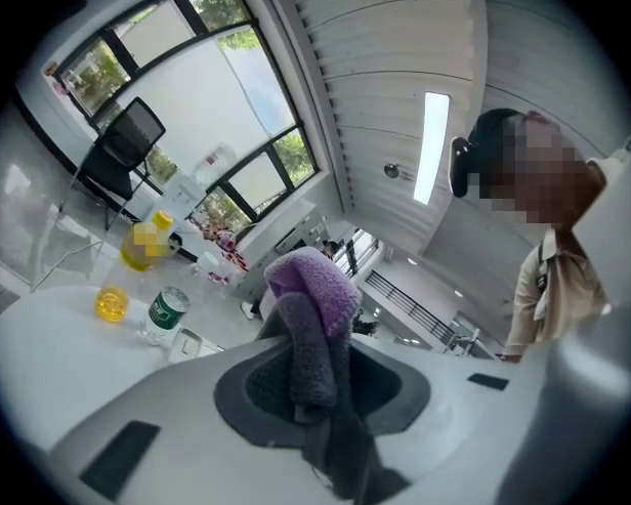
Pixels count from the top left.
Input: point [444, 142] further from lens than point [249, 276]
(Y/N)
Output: N
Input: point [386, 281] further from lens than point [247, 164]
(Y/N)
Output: Y
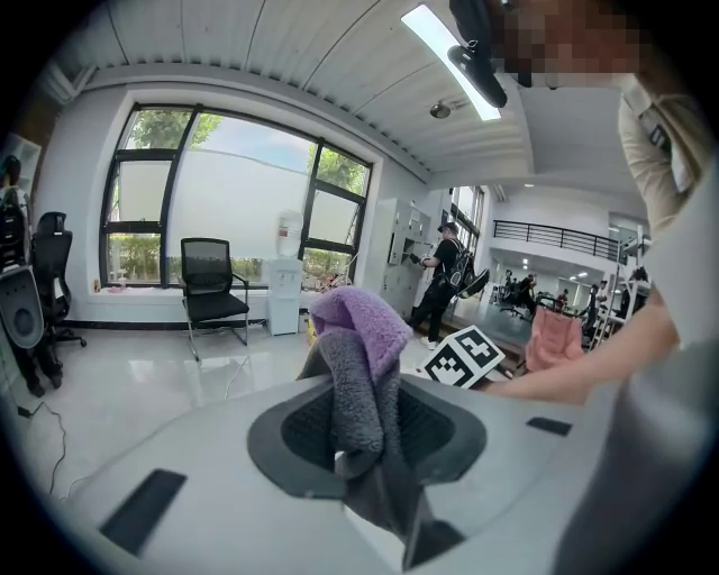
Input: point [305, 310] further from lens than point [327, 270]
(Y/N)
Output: N
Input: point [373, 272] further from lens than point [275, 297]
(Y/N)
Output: Y
